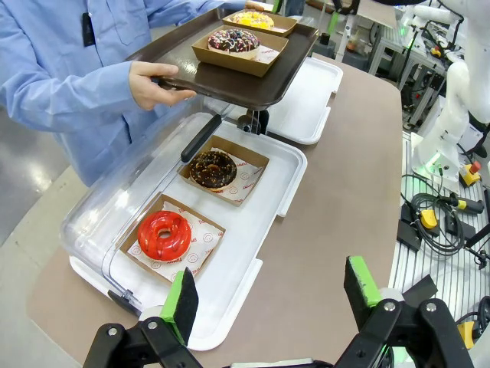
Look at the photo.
<question>how wide the red-glazed donut located at [167, 249] is? Tell me briefly.</question>
<answer>Maybe 8.9 centimetres.</answer>
<question>which of the red-glazed donut located at [167, 249] and the chocolate donut located at [213, 169] does the camera see from farther away
Tell me briefly.</question>
<answer>The chocolate donut.</answer>
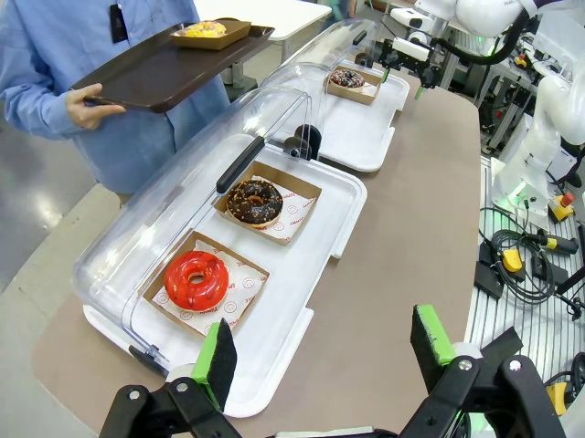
<question>which of the red-glazed donut located at [199, 297] and the chocolate donut located at [254, 201] does the camera see from farther away
Tell me briefly.</question>
<answer>The chocolate donut.</answer>
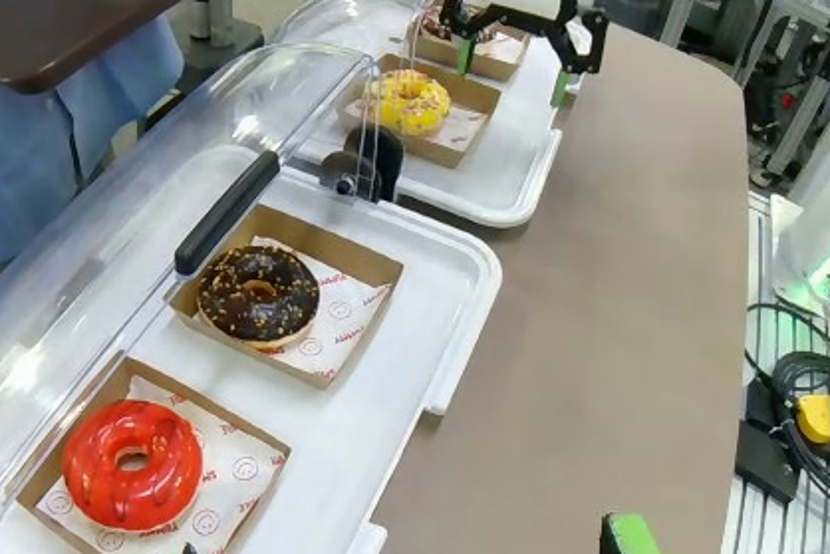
<question>which of the red-glazed donut located at [138, 501] and the yellow donut located at [412, 100] does the camera see from farther away
Tell me briefly.</question>
<answer>The yellow donut.</answer>
